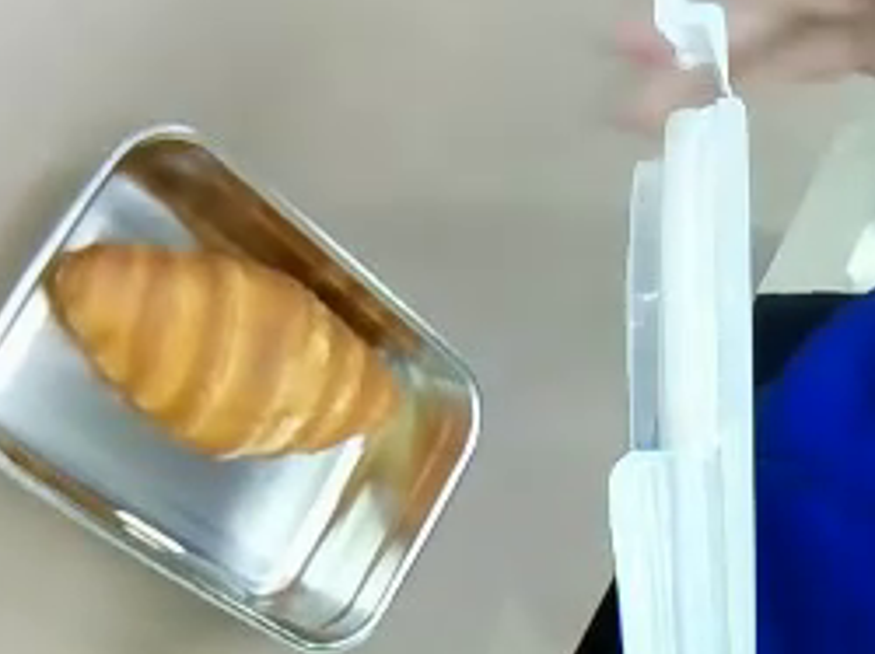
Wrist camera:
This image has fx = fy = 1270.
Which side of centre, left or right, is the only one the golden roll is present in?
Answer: left
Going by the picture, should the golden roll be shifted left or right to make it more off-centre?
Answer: left
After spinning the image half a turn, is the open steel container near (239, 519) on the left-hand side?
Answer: no
